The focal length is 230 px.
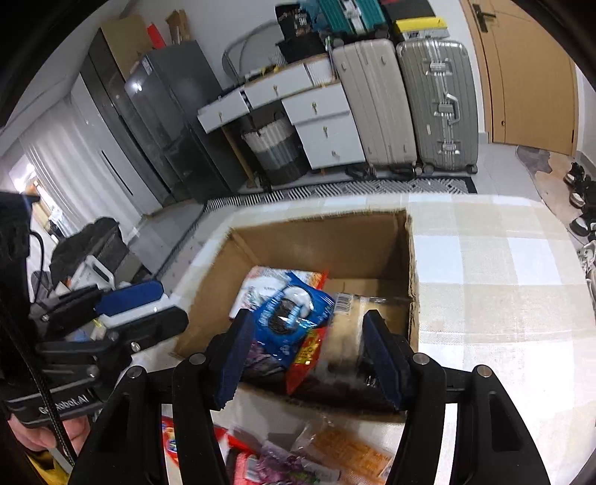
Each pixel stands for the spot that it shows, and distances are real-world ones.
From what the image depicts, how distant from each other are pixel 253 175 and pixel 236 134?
0.480 metres

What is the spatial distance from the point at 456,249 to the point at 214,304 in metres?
0.328

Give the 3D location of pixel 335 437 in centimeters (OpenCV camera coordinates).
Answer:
(2.7, 17.9, 17.7)

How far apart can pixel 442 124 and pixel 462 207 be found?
1152 mm

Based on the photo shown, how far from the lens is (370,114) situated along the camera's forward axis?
1.234 metres

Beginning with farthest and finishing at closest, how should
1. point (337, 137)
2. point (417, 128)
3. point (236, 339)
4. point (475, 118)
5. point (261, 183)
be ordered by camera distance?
point (261, 183), point (337, 137), point (417, 128), point (475, 118), point (236, 339)

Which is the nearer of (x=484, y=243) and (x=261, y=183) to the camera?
(x=484, y=243)

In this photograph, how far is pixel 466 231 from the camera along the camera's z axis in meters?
0.287

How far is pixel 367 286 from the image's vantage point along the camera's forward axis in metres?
0.287

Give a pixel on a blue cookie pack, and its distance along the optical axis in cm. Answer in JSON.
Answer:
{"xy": [294, 317], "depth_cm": 20.8}

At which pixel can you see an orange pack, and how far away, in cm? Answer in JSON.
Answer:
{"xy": [346, 451], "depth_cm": 15.9}

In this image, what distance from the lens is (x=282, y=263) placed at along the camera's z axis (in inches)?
12.40

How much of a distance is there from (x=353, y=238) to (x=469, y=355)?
18.5cm

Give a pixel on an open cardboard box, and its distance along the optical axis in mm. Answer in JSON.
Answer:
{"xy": [327, 239], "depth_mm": 258}

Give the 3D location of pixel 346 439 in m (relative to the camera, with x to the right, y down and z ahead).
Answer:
(0.037, 0.178, 0.171)

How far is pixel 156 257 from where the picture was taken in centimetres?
212.1

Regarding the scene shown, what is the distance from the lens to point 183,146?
1880 mm

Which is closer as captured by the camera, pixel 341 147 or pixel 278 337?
pixel 278 337

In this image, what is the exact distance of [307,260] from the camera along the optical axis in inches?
11.64

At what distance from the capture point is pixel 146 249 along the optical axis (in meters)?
2.411
